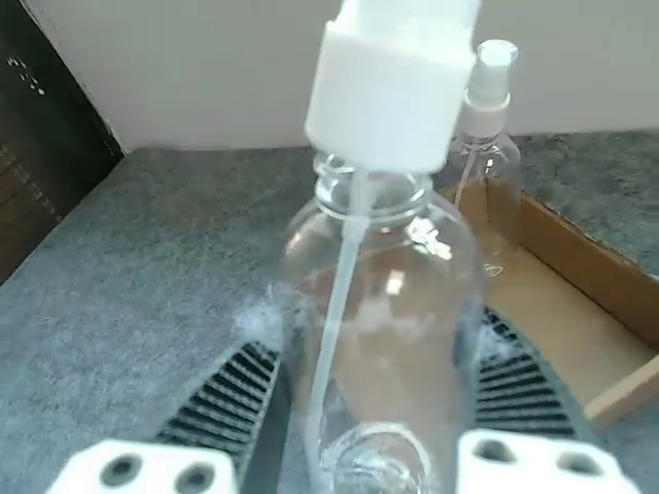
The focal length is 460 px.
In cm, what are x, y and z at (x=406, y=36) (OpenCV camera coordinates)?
(1.2, -3.3, 7.4)

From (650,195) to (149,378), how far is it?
35.5 centimetres

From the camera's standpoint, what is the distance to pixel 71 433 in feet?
0.983

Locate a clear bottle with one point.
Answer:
[377,298]

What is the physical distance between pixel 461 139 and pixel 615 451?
16.3cm

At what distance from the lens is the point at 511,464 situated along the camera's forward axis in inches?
2.86

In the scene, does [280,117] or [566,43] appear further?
[280,117]

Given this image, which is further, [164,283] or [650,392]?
[164,283]

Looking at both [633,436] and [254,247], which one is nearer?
[633,436]

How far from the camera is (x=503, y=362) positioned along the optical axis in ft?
0.332

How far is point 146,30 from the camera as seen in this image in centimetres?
41.3

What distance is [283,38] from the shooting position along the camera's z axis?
1.250 ft

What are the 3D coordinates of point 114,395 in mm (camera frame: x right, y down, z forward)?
(-143, 100, 311)

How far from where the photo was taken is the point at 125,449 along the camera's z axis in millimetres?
78

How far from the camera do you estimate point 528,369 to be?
9.7 centimetres

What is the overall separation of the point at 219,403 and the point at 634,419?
0.215 metres

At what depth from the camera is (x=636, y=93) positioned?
0.335m

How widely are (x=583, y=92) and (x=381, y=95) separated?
1.099 ft
